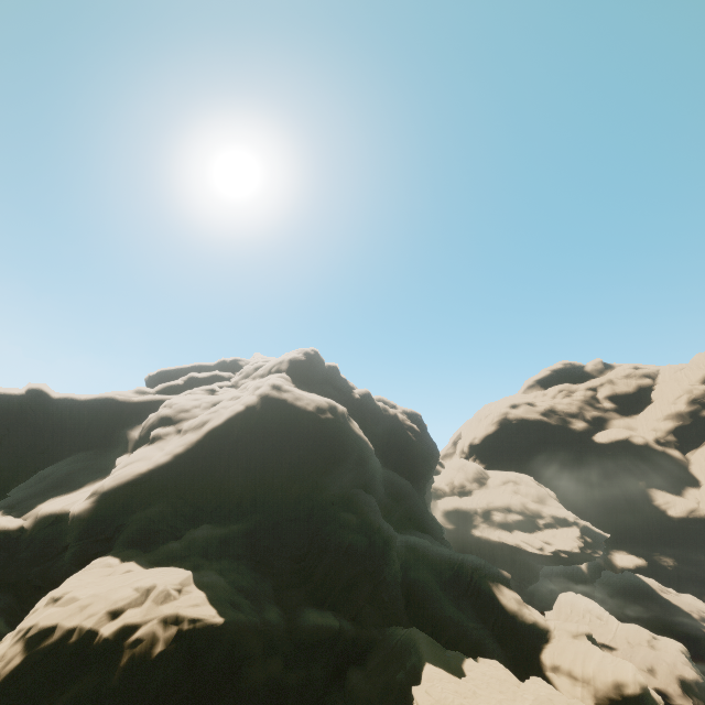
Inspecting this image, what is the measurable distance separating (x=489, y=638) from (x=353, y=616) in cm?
1417

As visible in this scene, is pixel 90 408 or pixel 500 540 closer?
pixel 90 408

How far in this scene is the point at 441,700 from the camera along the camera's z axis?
46.5ft

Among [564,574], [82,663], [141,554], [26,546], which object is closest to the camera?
[82,663]

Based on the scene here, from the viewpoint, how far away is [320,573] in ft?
82.4

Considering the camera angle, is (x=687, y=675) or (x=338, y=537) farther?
(x=687, y=675)

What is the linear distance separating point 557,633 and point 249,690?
27531mm

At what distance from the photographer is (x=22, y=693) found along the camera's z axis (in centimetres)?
1323

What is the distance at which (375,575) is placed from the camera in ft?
84.7

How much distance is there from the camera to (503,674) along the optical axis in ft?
65.1

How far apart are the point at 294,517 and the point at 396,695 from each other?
13831 mm

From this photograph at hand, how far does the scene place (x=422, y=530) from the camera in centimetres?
4622

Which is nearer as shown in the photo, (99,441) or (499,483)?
(99,441)

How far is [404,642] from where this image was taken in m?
20.8

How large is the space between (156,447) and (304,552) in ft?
48.8

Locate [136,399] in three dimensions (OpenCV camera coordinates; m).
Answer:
(-23.85, 5.16, 38.84)

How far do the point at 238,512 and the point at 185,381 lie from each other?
24.1m

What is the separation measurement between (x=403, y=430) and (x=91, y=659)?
150 feet

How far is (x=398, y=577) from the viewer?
93.4ft

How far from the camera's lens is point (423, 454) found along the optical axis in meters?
54.1

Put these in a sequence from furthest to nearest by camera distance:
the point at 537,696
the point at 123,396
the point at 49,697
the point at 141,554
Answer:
the point at 123,396 > the point at 141,554 > the point at 537,696 > the point at 49,697

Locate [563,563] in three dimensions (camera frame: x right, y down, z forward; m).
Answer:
(35.94, 35.94, 60.06)

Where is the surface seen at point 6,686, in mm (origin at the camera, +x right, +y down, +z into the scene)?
(-13160, 12700, 13391)
